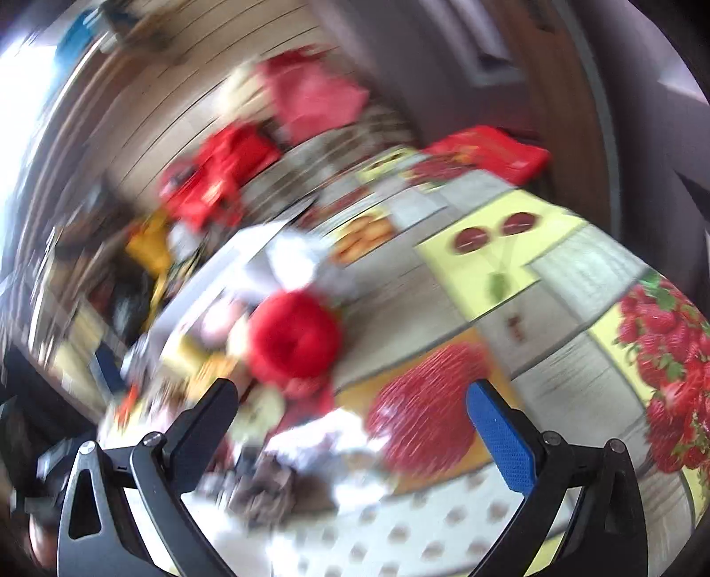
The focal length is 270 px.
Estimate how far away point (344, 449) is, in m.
0.146
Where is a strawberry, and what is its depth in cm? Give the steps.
Position in the image: (293, 337)
Opposite edges: (247, 339), (342, 339)
Apparent span = 342 − 247 = 95 px
Physical span ≈ 6.5 cm
Depth = focal length × physical span / apparent span = 270 × 6.5 / 95 = 18.5 cm
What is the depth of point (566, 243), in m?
0.150
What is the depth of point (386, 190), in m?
0.404
